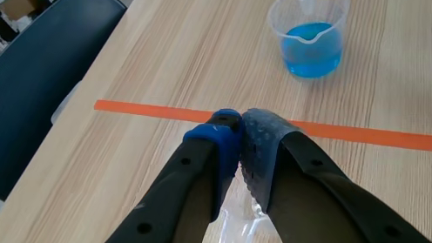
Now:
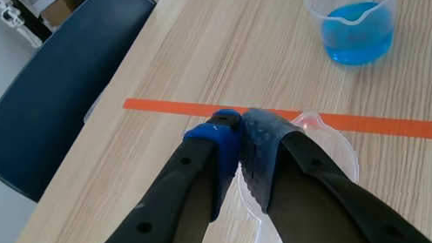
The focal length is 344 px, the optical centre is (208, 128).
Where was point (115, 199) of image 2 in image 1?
[86, 195]
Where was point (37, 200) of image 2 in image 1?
[3, 197]
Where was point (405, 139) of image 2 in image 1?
[349, 144]
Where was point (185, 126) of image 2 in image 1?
[155, 128]
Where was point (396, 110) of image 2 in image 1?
[343, 118]
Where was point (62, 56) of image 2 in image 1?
[31, 55]
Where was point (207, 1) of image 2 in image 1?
[177, 10]
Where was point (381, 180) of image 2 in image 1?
hidden
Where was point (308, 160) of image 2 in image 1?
on the gripper
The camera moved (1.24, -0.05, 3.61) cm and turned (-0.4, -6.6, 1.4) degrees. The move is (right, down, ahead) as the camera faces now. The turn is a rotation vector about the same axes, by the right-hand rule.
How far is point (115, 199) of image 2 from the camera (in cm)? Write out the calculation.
Match in image 1: (86, 195)
Lens distortion: small
Corrected for the turn = (86, 195) rotated by (0.4, 6.6, -1.4) degrees = (131, 193)
Disparity in x = 131 - 115 = 16 px
Pixels from centre = 131 - 208 = -77 px
Depth = (focal length * move right - pixels from centre * move ahead) / disparity = (344 * 1.24 - (-77) * 3.61) / 16 = (426.56 - (-277.97)) / 16 = 704.53 / 16 = 44.0 cm
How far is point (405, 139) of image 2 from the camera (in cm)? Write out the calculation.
Match in image 1: (349, 144)
Lens distortion: small
Corrected for the turn = (349, 144) rotated by (0.4, 6.6, -1.4) degrees = (398, 138)
Disparity in x = 398 - 405 = -7 px, too small to triangulate
Estimated depth: about 33.2 cm
